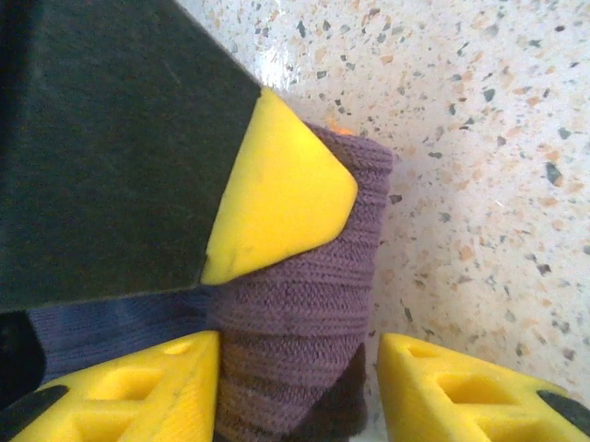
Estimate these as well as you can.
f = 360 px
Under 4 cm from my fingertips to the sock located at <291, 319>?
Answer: yes
